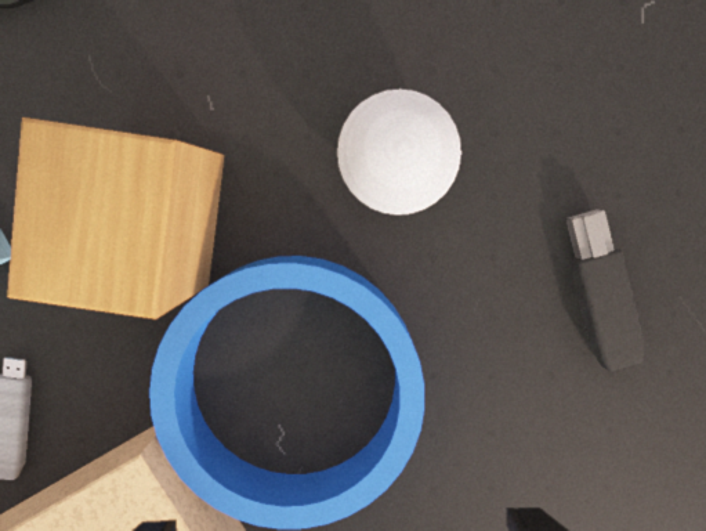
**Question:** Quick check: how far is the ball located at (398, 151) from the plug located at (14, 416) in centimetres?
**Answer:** 16.9 centimetres

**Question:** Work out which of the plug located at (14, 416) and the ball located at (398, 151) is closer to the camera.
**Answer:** the ball

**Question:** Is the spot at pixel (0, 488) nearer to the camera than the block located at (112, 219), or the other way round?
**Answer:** the block located at (112, 219)

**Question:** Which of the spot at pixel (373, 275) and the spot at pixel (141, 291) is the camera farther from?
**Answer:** the spot at pixel (373, 275)

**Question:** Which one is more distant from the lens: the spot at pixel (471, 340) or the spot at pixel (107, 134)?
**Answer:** the spot at pixel (471, 340)

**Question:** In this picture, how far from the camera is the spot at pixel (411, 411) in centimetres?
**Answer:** 20.3 centimetres

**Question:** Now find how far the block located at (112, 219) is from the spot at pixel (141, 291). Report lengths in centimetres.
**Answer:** 2.0 centimetres

